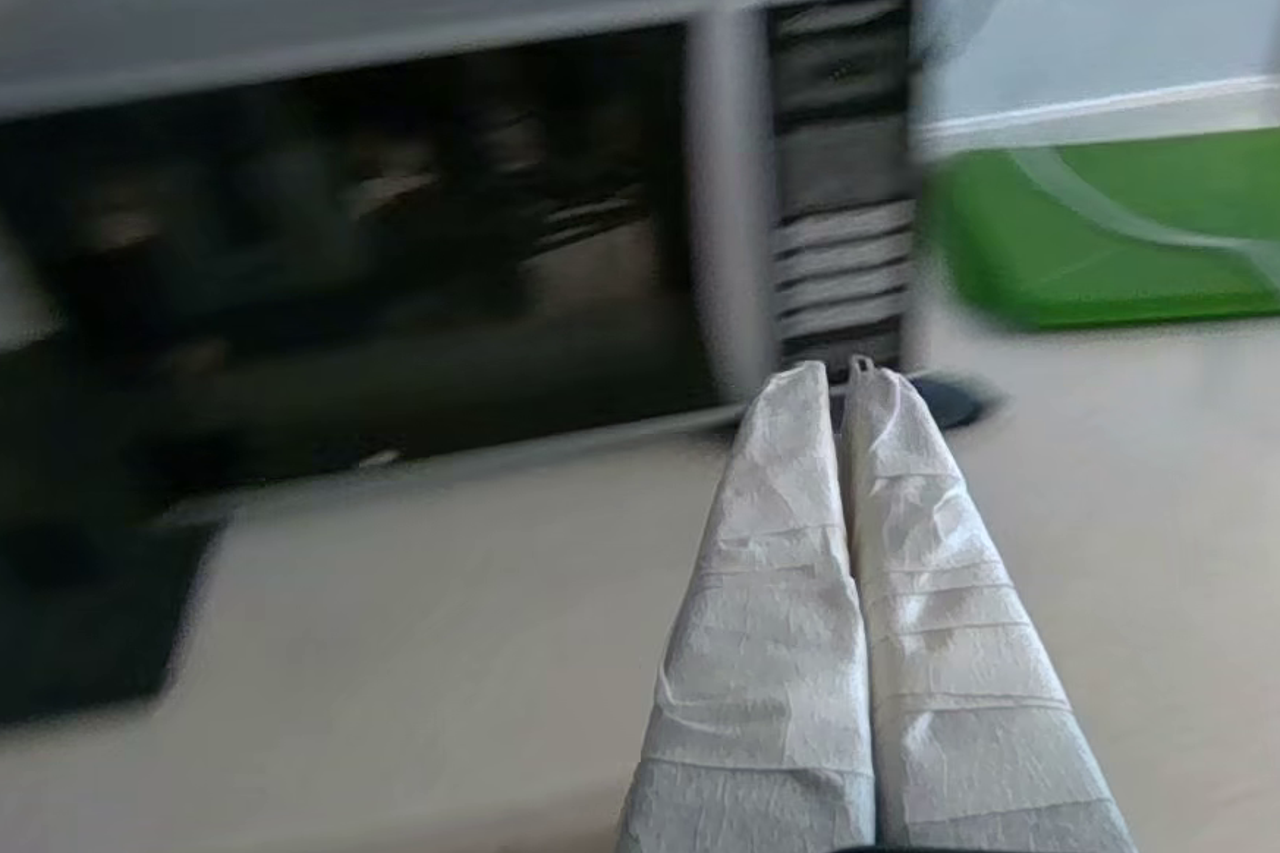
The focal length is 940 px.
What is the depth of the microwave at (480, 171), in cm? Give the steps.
Physical size: about 46.3 cm
Edge pixels: (4, 242), (912, 108)
Size in pixels = sqrt((912 - 4)^2 + (242 - 108)^2) = 918 px
Depth = focal length * physical size / size in pixels = 940 * 46.3 / 918 = 47.4 cm
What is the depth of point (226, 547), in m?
0.593
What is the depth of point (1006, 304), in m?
0.731
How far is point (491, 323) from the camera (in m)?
0.535
